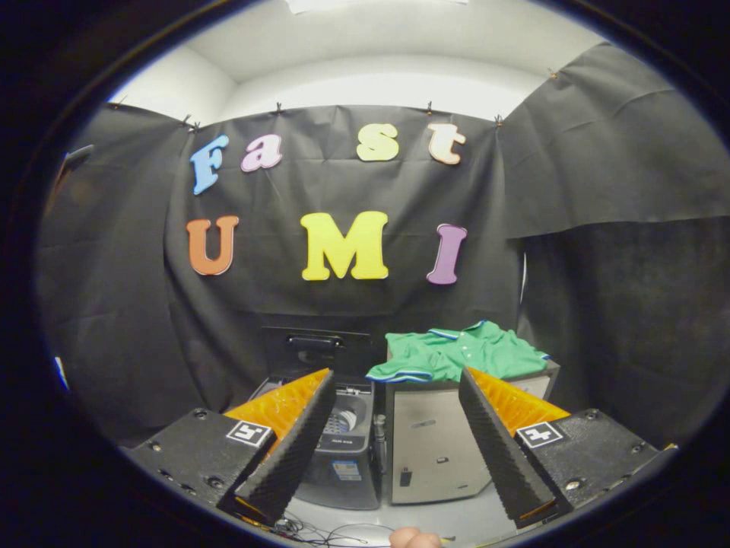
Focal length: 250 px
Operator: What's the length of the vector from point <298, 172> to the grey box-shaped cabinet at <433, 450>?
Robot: 124.2 cm
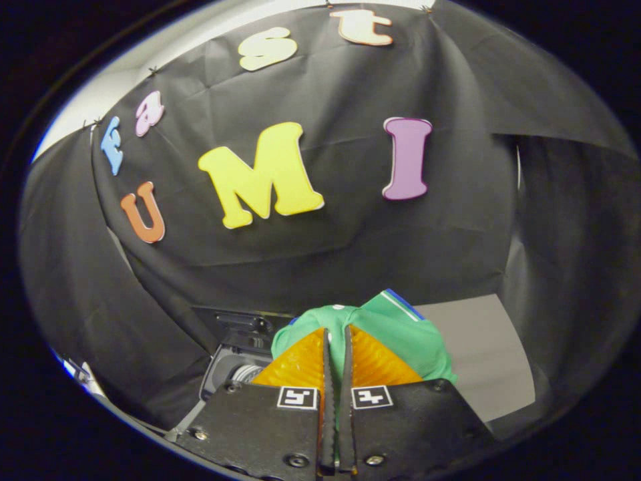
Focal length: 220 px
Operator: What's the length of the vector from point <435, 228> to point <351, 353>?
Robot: 66.8 cm
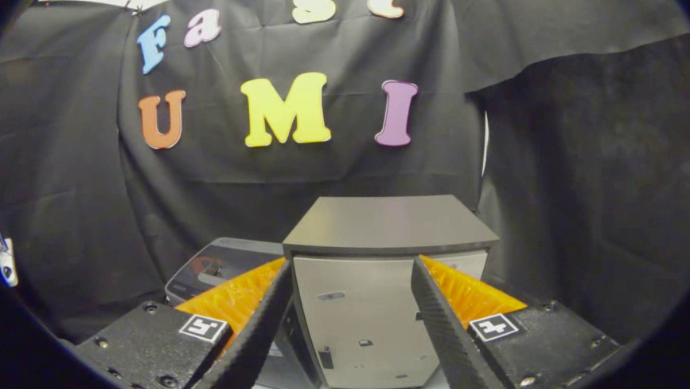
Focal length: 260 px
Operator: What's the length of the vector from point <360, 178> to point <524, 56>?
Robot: 53.4 cm
